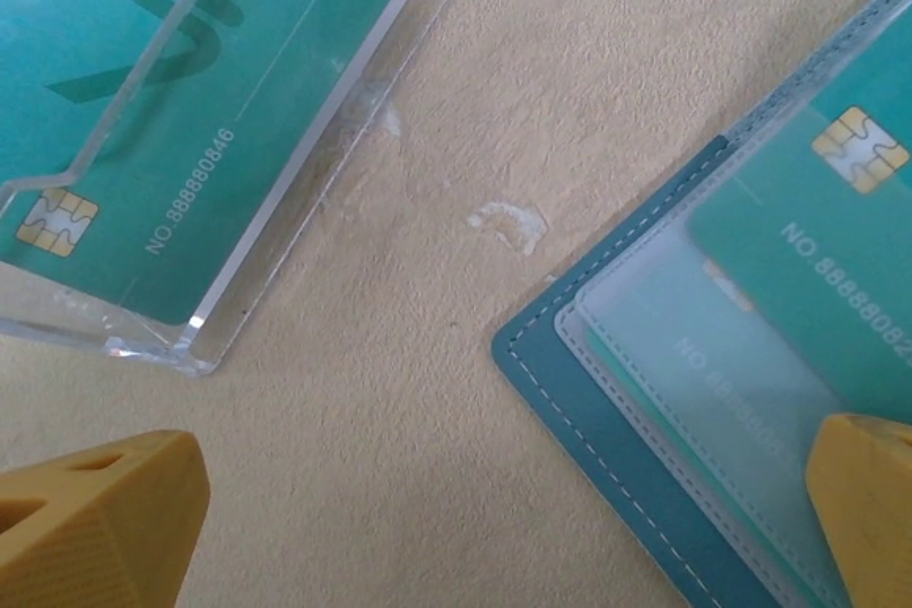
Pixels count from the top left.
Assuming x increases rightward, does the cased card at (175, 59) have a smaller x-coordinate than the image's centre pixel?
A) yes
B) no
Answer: A) yes
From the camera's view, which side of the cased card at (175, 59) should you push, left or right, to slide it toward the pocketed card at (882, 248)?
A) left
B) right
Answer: A) left
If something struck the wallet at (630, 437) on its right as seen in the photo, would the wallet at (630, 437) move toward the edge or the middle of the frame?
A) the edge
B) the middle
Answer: B) the middle
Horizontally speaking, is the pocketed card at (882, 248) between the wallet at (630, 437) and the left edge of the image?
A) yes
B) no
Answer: B) no
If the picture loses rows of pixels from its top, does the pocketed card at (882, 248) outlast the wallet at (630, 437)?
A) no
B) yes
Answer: A) no
